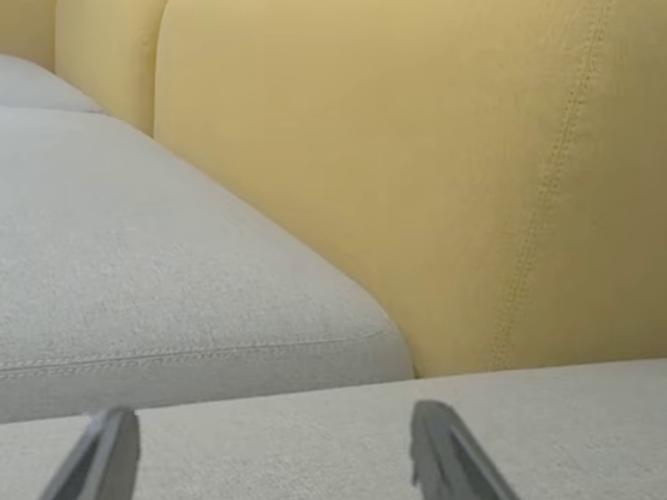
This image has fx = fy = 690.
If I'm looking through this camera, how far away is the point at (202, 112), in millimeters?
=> 1224 millimeters
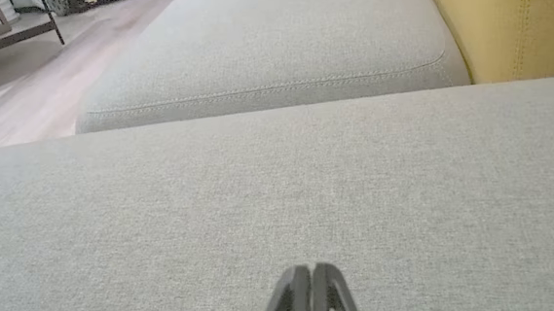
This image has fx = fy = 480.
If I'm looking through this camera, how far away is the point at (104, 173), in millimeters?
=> 414 millimeters
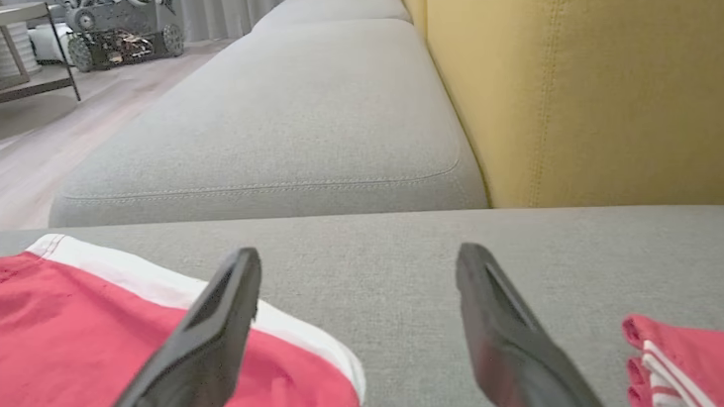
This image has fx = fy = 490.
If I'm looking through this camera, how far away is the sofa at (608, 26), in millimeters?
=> 423 millimeters
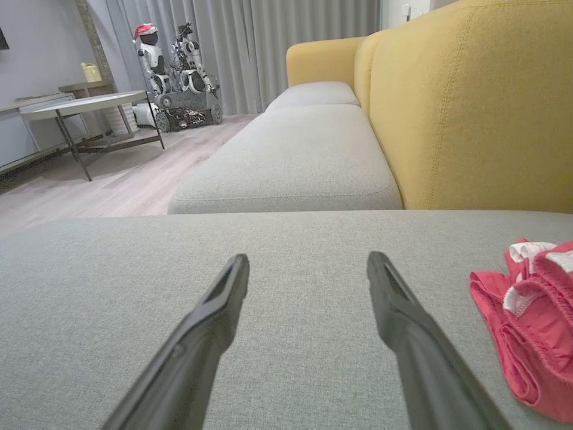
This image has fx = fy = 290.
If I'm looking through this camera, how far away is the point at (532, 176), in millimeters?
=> 489 millimeters
